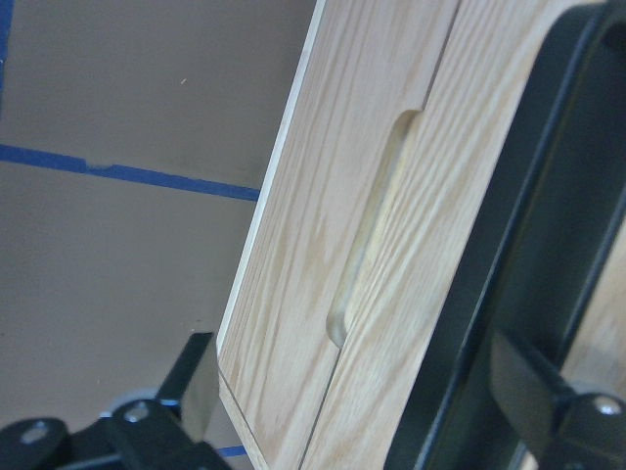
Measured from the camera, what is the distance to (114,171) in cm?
30.9

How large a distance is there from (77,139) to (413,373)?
251 millimetres

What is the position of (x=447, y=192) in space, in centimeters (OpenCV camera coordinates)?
(5.2, -1.7, 19.0)

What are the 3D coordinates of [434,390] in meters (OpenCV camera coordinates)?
(0.035, 0.048, 0.141)

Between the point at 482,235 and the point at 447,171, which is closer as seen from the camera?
the point at 482,235

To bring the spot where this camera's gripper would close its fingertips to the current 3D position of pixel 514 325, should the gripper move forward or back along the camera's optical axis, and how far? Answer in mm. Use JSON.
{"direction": "back", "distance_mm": 26}

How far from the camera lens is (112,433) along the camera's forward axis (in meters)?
0.093

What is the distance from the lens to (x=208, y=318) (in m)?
0.371

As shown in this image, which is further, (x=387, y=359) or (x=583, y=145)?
(x=387, y=359)

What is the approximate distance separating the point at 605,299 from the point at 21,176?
0.316m

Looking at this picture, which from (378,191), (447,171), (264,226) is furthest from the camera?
(264,226)

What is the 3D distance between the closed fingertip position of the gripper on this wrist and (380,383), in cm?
5.2

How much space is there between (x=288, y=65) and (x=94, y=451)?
11.84 inches

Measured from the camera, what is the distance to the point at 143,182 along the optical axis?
0.318 metres

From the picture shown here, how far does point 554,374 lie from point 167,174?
278 mm

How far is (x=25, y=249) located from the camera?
298 millimetres

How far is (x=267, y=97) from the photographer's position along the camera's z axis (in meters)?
0.341

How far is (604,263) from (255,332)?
231 mm

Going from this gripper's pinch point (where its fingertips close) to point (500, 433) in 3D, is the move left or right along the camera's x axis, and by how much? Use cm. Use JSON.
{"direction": "right", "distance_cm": 4.4}

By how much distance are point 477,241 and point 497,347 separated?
0.033 meters

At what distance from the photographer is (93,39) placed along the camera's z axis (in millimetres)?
282

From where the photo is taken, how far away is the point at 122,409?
0.099 m

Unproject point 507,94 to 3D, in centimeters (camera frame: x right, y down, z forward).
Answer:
(7.1, -5.3, 17.4)

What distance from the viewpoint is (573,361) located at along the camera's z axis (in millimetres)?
139

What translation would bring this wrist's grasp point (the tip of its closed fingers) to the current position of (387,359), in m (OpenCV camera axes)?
(0.018, 0.017, 0.041)

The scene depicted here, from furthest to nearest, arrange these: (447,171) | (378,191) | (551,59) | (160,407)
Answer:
(378,191)
(447,171)
(551,59)
(160,407)

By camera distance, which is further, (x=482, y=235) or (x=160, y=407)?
(x=482, y=235)
